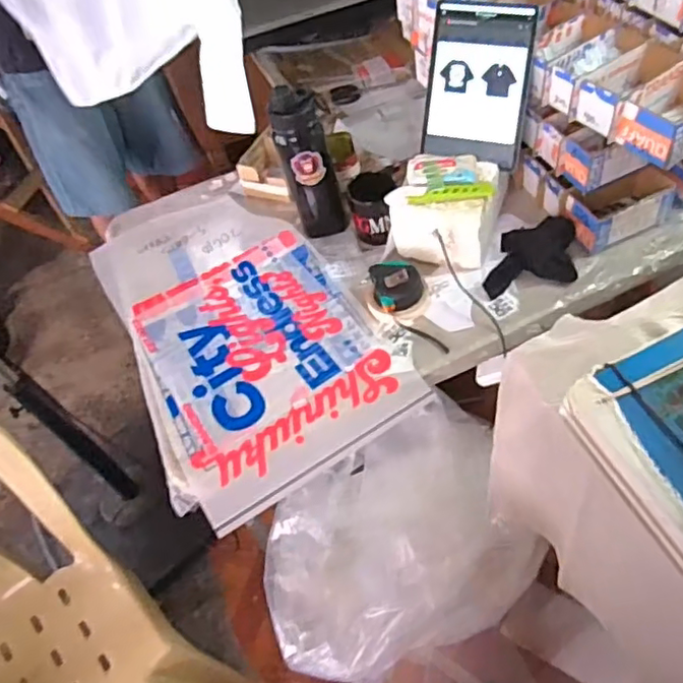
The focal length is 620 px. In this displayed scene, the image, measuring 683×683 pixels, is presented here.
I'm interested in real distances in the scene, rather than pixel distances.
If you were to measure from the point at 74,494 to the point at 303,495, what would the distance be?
33.48 inches

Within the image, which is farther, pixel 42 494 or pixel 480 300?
pixel 42 494

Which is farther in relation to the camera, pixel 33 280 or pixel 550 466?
pixel 33 280

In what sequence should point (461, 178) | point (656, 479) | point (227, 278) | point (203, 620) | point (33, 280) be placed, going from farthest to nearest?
point (33, 280) → point (203, 620) → point (227, 278) → point (461, 178) → point (656, 479)

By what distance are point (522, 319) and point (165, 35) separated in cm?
84.8

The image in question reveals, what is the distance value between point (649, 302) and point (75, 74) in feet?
3.91

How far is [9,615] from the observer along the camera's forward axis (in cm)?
114.2

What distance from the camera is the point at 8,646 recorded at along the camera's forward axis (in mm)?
1126

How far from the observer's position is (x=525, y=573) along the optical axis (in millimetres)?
1091

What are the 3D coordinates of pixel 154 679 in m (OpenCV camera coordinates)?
(-0.262, 0.487, 1.010)

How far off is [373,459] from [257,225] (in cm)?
46.2

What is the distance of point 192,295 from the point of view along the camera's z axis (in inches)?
41.15

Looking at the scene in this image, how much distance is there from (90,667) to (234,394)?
50.8 centimetres

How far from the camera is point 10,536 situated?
1.74m

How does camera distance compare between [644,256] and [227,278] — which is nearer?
[644,256]

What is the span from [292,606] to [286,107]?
2.464 feet

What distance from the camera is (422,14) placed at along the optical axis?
1066mm

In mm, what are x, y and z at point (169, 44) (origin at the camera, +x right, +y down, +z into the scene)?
(-320, -563, 1184)

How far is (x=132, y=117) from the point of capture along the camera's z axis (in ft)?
5.66

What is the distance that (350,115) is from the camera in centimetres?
128.5

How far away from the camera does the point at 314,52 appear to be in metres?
1.51

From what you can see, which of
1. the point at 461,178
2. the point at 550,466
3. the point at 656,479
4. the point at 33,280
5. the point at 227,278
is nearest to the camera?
the point at 656,479

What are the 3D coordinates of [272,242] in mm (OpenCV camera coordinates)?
(-111, -170, 1067)
